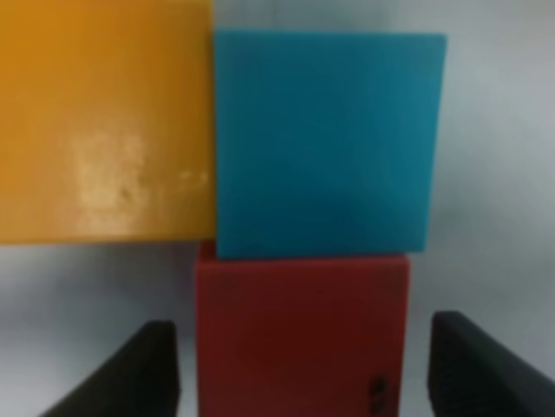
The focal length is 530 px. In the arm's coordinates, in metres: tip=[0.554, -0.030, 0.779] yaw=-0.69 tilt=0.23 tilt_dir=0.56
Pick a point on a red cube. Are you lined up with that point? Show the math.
Red cube: pixel (299, 334)
Where the gripper would land: (290, 340)
Offset right in the image ≈ 0.000 m
Offset up in the image ≈ 0.009 m
Image right, in the arm's axes = (cos(yaw), sin(yaw)) = (cos(-0.69), sin(-0.69)) = (0.771, -0.637)
Image up, in the arm's axes = (-sin(yaw), cos(yaw)) = (0.637, 0.771)
Move = offset right * image right + offset up * image up = 0.000 * (0.771, -0.637) + 0.009 * (0.637, 0.771) = (0.006, 0.007) m
Goal = tip + move = (0.554, -0.030) + (0.006, 0.007) = (0.560, -0.023) m
Length of the move = sqrt(0.006^2 + 0.007^2) = 0.009 m
Lined up (within 0.02 m)? 0.009 < 0.02, so yes
